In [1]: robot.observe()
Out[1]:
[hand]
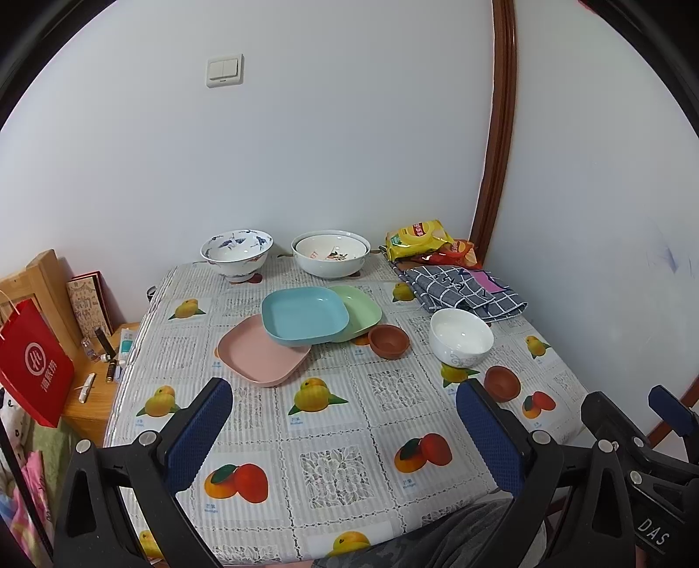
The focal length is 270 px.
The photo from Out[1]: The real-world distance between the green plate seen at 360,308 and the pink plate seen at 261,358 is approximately 0.231 m.
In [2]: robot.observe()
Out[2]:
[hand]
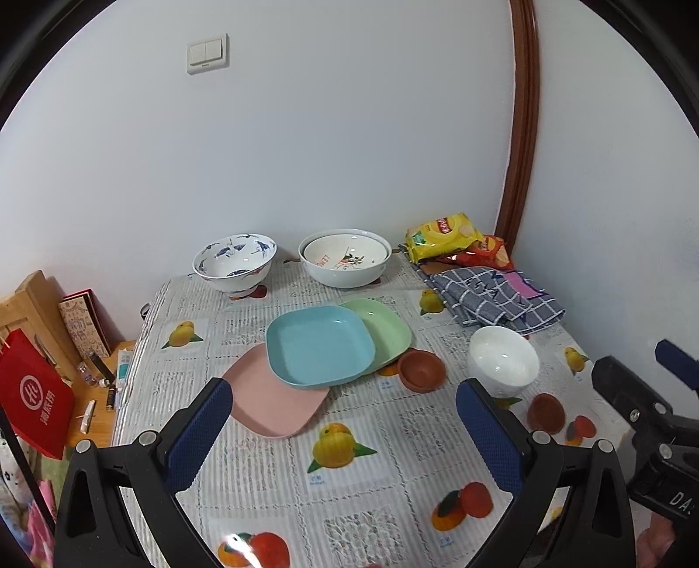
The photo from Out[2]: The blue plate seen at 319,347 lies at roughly 0.385 m from the camera.
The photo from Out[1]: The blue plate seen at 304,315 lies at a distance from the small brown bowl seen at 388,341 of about 0.158 m.
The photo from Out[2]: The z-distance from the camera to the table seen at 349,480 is 0.265 m.
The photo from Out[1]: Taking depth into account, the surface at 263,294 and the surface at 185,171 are 0.392 m apart.
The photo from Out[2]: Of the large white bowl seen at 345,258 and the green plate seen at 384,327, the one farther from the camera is the large white bowl.
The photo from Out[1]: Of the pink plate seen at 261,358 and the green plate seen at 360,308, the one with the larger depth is the green plate.
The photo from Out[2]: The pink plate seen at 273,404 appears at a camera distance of 0.342 m.
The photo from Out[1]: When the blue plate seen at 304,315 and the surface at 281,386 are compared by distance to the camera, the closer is the surface at 281,386.
